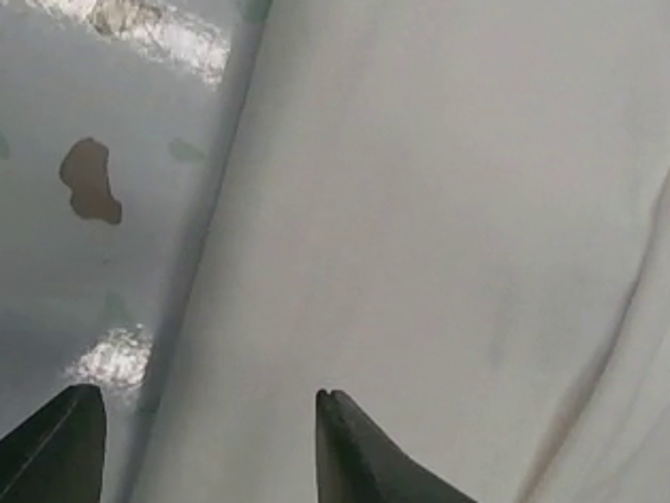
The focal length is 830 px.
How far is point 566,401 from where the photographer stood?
0.853 ft

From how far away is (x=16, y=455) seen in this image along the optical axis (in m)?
0.10

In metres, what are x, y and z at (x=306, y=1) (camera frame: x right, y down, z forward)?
(-0.007, -0.057, 0.190)

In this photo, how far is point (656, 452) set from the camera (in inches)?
11.31

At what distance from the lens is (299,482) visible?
21.6 centimetres

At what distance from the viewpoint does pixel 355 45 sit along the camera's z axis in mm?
198

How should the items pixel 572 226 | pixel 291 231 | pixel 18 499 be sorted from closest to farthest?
pixel 18 499, pixel 291 231, pixel 572 226

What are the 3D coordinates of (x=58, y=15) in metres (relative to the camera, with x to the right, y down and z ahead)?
(-0.056, -0.047, 0.163)

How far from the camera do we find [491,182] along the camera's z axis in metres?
0.23

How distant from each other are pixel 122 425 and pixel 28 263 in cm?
4.5

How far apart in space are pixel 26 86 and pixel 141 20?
28 millimetres

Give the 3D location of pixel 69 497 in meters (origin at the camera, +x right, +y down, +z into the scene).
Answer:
(-0.037, 0.034, 0.112)

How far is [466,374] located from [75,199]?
0.12 metres

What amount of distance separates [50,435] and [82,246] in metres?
0.07

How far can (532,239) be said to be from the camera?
0.785 feet

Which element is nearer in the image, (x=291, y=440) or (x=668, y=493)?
(x=291, y=440)

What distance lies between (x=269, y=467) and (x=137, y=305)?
0.06 metres

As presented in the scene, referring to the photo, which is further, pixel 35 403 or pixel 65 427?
pixel 35 403

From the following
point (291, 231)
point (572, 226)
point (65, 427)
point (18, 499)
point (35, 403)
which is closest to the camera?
point (18, 499)

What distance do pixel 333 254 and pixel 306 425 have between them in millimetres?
45

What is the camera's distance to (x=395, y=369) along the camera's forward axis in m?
0.22

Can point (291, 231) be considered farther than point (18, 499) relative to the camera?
Yes

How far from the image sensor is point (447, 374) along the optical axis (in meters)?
0.23
